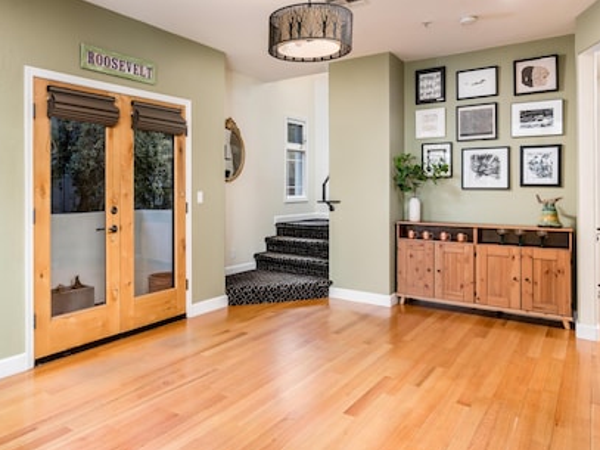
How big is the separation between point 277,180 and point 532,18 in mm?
3822

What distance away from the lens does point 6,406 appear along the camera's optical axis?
8.79 ft

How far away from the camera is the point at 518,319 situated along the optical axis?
515cm

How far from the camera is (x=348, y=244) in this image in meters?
5.72

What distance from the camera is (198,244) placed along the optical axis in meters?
4.86

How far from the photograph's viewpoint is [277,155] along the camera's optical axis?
23.6 feet

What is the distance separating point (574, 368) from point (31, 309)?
4.06 m

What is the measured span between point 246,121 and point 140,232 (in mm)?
2858

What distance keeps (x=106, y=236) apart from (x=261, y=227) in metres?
3.24

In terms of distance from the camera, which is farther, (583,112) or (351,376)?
(583,112)

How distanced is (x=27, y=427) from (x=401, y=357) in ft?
8.82

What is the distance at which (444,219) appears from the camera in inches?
223

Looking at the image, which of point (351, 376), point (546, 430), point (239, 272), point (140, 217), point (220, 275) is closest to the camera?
point (546, 430)

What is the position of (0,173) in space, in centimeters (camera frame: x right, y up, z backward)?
(-211, 36, -305)

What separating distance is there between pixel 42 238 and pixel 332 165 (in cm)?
350

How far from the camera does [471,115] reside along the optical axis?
5.44 meters

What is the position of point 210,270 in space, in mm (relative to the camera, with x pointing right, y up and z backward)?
(-991, -496, -5024)

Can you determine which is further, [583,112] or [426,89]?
[426,89]

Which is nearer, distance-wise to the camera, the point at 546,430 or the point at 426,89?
the point at 546,430

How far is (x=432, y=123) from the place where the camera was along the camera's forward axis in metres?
5.62

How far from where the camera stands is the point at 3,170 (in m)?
3.07

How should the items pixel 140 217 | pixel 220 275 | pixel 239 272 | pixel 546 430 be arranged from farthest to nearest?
pixel 239 272, pixel 220 275, pixel 140 217, pixel 546 430

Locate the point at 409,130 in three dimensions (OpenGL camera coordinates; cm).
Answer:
(126, 112, -576)
